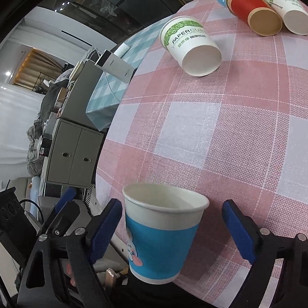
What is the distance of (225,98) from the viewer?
5.49 inches

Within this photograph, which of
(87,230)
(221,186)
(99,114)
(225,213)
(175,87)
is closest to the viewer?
(87,230)

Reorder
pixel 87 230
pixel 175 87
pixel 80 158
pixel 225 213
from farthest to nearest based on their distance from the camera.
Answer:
pixel 80 158
pixel 175 87
pixel 225 213
pixel 87 230

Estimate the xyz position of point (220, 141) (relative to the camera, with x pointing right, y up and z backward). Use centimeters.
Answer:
(6.6, 1.3, -13.4)

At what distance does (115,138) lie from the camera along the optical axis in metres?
0.269

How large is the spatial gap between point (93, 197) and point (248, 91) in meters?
1.376

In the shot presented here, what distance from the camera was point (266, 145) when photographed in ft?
0.333

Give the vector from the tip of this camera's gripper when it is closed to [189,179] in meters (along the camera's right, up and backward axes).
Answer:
(0.021, 0.019, -0.022)

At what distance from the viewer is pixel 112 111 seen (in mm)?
615

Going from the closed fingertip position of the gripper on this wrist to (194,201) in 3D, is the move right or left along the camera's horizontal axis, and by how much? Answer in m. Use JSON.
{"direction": "right", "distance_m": 0.019}

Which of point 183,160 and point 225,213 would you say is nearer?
point 225,213

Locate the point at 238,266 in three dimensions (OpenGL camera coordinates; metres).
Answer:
(0.075, -0.104, -0.087)

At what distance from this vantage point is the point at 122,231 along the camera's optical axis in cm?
19.8

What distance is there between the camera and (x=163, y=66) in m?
0.232

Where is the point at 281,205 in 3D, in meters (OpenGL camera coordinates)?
(0.104, -0.042, -0.080)

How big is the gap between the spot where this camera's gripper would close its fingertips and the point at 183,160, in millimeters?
53

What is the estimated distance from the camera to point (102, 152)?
29.2 cm

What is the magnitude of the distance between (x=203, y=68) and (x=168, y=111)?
0.076 m

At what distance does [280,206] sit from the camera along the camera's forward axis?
0.263 feet

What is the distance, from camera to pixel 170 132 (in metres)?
0.181

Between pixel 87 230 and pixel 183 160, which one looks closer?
pixel 87 230

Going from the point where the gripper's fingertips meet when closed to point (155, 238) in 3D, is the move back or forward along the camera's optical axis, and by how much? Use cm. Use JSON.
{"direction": "back", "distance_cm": 3.9}

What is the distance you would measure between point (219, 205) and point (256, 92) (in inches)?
4.89

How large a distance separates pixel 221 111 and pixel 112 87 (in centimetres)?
58.6

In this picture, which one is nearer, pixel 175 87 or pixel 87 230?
pixel 87 230

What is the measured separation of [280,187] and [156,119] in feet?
0.570

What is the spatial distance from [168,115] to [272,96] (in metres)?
0.132
